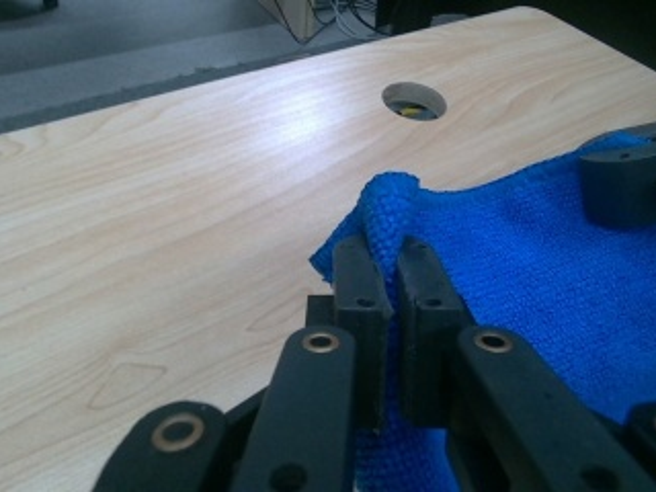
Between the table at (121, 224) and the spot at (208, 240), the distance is 5 cm.
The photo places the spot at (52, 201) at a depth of 24 cm.
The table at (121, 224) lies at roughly 23 cm from the camera.
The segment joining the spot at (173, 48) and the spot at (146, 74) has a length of 17 cm.
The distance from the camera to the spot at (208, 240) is 23 cm.
